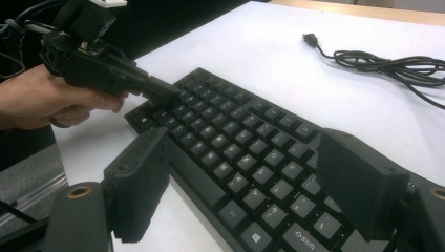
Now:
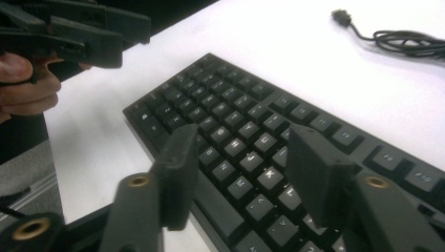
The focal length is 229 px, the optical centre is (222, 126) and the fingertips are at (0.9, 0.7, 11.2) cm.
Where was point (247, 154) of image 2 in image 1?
[229, 147]
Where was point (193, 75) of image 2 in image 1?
[186, 85]
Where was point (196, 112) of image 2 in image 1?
[188, 115]
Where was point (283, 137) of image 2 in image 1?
[258, 132]
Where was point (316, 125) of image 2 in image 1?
[283, 122]
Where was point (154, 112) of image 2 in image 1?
[152, 116]
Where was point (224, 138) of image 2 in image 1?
[210, 134]
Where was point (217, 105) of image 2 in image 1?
[206, 109]
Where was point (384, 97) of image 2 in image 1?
[339, 102]
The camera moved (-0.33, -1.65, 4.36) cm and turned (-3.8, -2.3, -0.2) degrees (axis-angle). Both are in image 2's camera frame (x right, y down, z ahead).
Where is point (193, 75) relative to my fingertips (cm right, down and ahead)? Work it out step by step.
In image 1: (186, 85)
Lens distortion: small
Corrected for the turn = (186, 85) rotated by (3.8, 2.3, 0.2) degrees = (195, 69)
Shift in y = 69 − 75 = -6 px, too small to triangulate
Depth by eye ≈ 25.7 cm
Right of the camera = (x − centre x) × depth ÷ focal length = (193 − 222) × 25.7 ÷ 229 = -3.3 cm
Down from the camera = (y − centre y) × depth ÷ focal length = (75 − 126) × 25.7 ÷ 229 = -5.7 cm
Offset = (right, down, depth) − fingertips = (-3.3, -5.7, 25.7) − (0.9, 0.7, 11.2) = (-4.2, -6.4, 14.5) cm
Would closing now pinch that exact spot? no
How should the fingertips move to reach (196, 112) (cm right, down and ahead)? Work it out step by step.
In image 1: (188, 115)
Lens distortion: small
Corrected for the turn = (188, 115) rotated by (3.8, 2.3, 0.2) degrees = (197, 100)
Shift in y = 100 − 112 = -12 px
Pixels from centre = 100 − 126 = -26 px
Depth = (focal length × move down − pixels from centre × move ahead) ÷ shift = (229 × (-1.65) − (-26) × 4.36) ÷ (-12) = (-377.85 − (-113.36)) ÷ (-12) = -264.49 ÷ (-12) = 22.0 cm
Right of the camera = (x − centre x) × depth ÷ focal length = (196 − 222) × 22.0 ÷ 229 = -2.5 cm
Down from the camera = (y − centre y) × depth ÷ focal length = (112 − 126) × 22.0 ÷ 229 = -1.3 cm
Offset = (right, down, depth) − fingertips = (-2.5, -1.3, 22.0) − (0.9, 0.7, 11.2) = (-3.4, -2.0, 10.8) cm
Would closing now pinch that exact spot? no
